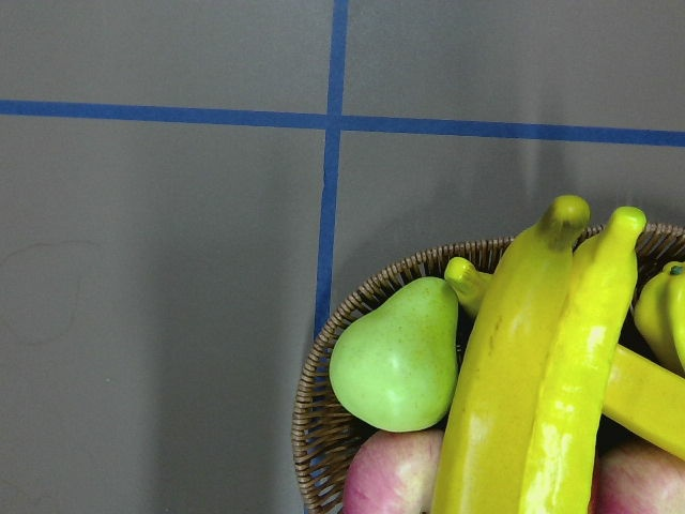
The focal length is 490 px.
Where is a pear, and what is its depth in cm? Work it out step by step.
Location: (394, 353)
Edges: (391, 432), (394, 293)
Span in pixels = √((394 − 391)² + (432 − 293)²) = 139 px
True span ≈ 7.5 cm
Depth = focal length × true span ÷ span in pixels = 490 × 7.5 ÷ 139 = 26.4 cm
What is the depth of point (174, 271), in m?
0.336
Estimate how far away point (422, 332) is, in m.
0.262
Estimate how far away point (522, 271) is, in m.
0.236
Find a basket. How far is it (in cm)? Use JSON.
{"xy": [321, 428], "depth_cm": 30.7}
